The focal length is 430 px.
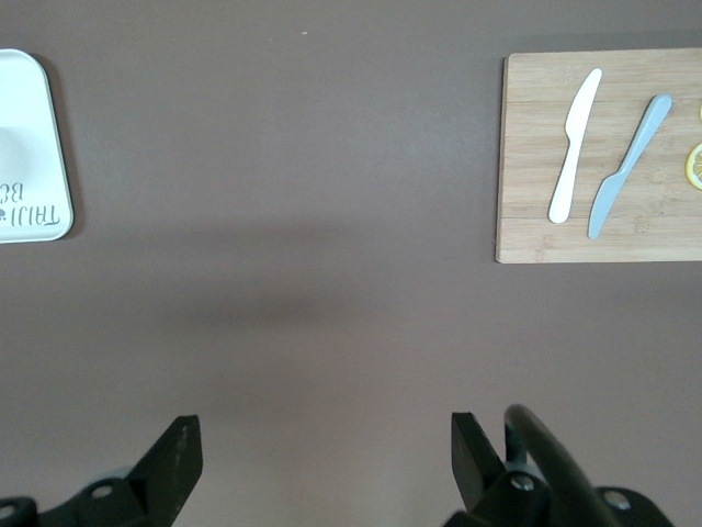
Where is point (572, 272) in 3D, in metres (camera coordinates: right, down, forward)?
(0.273, 0.009, 0.529)

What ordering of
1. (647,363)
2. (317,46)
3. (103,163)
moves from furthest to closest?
(647,363)
(103,163)
(317,46)

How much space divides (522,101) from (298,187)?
0.277 meters

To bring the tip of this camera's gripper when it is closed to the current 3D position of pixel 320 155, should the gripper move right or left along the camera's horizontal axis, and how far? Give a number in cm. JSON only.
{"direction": "left", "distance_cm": 2.8}

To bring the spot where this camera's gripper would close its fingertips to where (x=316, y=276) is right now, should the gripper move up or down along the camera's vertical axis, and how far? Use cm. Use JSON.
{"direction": "up", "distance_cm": 4.6}

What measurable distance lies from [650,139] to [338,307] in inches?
16.44

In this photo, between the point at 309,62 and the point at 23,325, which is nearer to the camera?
the point at 309,62

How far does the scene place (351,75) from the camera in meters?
0.489

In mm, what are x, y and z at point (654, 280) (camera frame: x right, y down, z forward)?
(378, 19, 529)

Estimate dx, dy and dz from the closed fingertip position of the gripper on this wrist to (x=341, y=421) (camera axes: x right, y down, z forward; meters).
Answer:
(-0.006, 0.152, 0.413)

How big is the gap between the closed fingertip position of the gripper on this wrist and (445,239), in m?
0.392

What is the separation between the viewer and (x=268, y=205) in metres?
0.521

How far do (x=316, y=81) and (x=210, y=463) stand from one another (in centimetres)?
52.8

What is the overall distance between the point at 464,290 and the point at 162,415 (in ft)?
1.448

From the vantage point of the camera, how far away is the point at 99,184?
520 mm

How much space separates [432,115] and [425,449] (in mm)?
438

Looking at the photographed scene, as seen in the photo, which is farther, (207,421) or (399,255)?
(207,421)

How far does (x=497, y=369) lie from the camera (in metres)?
0.557

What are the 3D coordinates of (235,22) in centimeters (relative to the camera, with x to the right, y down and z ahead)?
(-13.5, -27.7, 48.0)

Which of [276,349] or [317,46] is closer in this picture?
[317,46]

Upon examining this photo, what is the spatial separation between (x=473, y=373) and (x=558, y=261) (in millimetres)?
179

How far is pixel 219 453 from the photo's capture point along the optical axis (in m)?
0.590

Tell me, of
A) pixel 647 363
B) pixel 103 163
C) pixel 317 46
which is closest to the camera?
pixel 317 46

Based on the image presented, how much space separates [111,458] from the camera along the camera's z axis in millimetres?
596

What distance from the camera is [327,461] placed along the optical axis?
0.589m

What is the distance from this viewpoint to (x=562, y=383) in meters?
0.559

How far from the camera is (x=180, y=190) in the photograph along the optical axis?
1.704 feet
